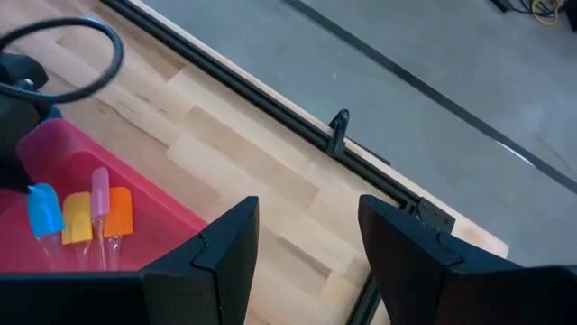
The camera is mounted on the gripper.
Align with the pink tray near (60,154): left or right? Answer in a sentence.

I'd say left.

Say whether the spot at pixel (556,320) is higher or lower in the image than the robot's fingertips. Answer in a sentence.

The spot at pixel (556,320) is lower in the image.

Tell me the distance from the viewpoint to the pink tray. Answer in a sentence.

I'd estimate 36.2 cm.

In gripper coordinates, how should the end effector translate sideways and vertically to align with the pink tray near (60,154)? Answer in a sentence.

Move the gripper 29.3 cm left and 6.6 cm down.

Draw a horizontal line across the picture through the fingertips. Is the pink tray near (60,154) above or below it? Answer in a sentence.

The pink tray near (60,154) appears above the fingertips in the picture.

